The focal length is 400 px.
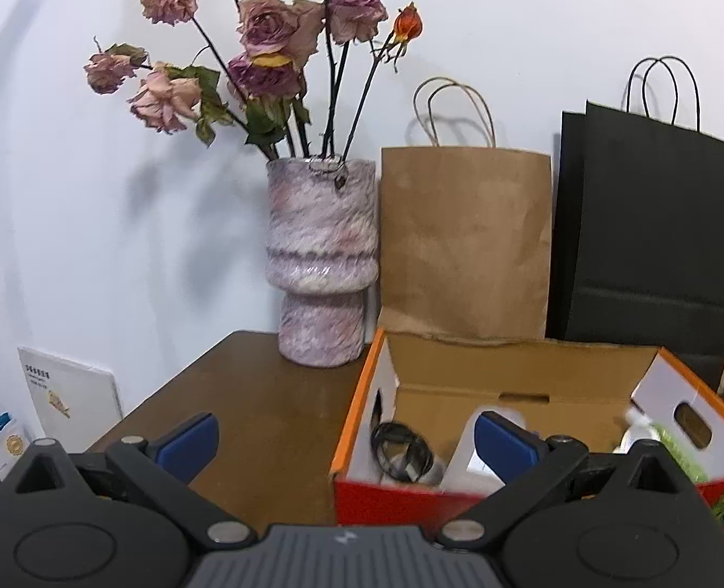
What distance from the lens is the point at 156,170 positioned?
1.896ft

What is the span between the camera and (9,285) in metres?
0.749

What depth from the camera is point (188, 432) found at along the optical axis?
110 millimetres

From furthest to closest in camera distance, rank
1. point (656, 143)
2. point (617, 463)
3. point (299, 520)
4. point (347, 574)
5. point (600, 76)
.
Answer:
point (600, 76) > point (656, 143) > point (299, 520) > point (617, 463) > point (347, 574)

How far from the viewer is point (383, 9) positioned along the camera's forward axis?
29.4cm

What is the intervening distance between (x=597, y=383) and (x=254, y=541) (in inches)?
17.28

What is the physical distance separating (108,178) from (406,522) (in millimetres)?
717

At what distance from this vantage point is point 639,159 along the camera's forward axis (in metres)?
0.339

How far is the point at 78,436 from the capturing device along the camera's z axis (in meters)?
0.808

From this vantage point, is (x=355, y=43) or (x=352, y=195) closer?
(x=352, y=195)

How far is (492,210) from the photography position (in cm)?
43.3

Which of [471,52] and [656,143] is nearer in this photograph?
[656,143]

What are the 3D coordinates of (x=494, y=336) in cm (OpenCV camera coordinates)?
(15.5, 4.8, 44.8)

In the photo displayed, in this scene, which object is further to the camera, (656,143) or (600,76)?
(600,76)

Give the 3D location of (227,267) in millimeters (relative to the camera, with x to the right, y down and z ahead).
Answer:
(-208, -43, 596)

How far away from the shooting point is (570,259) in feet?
1.303

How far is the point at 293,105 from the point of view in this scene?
36.7 cm

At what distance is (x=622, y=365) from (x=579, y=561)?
16.57 inches

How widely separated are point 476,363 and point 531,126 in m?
0.309

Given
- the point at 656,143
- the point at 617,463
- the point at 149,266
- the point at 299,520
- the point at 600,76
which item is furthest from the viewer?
the point at 149,266

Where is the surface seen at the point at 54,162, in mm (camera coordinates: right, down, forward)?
(-632, -287, 619)

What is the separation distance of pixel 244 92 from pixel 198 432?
0.406 meters

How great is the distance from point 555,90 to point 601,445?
0.425 m
